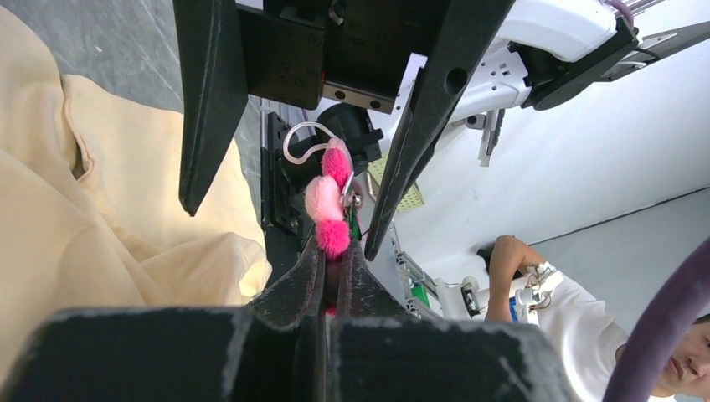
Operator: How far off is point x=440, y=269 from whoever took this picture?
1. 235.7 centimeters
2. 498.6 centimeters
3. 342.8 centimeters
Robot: 1
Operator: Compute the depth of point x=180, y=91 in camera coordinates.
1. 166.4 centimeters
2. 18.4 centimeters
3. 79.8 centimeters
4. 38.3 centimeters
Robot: 4
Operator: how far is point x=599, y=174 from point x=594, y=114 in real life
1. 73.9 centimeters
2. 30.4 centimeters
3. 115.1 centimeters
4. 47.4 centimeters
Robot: 4
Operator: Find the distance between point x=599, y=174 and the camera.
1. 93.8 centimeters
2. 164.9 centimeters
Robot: 2
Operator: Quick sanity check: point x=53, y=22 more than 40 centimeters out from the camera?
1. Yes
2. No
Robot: 2
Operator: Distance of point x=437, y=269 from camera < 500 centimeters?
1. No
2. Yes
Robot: 2
